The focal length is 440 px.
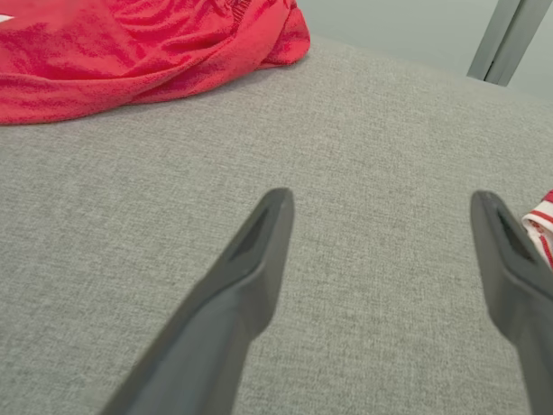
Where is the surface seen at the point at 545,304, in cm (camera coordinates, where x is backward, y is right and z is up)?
(-6.8, 4.5, -1.7)

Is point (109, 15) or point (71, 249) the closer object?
point (71, 249)

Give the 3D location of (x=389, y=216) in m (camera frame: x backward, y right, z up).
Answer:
(-0.235, 0.061, -0.005)

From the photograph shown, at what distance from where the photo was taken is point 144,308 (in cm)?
19.2

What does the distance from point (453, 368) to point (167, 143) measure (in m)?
0.19

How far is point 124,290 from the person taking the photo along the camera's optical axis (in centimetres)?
19.7

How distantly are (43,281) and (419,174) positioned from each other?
197 mm

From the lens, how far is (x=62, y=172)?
0.24m

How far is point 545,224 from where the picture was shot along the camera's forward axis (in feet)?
0.73

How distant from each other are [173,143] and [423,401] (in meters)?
0.18

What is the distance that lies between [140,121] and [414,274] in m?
0.18

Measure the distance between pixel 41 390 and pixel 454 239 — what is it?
0.620ft

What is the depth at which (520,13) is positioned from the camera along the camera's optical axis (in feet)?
1.97

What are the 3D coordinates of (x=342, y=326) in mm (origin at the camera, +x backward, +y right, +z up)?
(-191, 29, -51)

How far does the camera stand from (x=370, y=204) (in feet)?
0.78

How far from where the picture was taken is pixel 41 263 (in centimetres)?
20.3

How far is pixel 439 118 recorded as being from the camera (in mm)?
313

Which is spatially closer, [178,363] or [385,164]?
[178,363]

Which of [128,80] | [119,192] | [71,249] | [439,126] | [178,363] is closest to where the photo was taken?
[178,363]

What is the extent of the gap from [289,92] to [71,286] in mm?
183

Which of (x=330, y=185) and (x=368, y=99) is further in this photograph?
(x=368, y=99)

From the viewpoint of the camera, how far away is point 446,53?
66.5 centimetres

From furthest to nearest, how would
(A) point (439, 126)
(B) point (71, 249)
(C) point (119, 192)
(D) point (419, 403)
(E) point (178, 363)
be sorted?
(A) point (439, 126) > (C) point (119, 192) > (B) point (71, 249) > (D) point (419, 403) > (E) point (178, 363)
